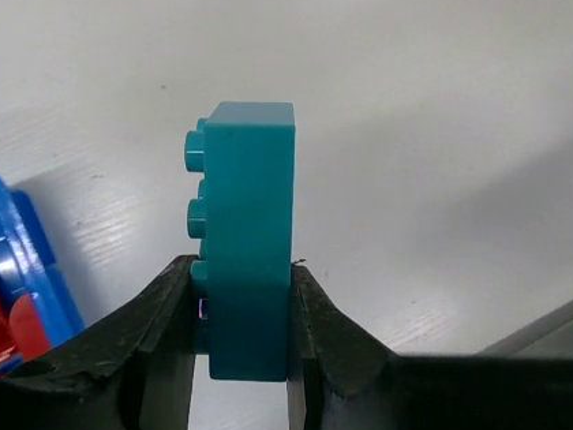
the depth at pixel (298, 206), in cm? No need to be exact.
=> roughly 39 cm
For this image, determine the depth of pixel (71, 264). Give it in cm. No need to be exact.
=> roughly 35 cm
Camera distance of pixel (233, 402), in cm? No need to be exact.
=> roughly 38 cm
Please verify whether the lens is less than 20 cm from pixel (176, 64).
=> no
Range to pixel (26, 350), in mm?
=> roughly 311 mm
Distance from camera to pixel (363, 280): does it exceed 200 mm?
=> yes
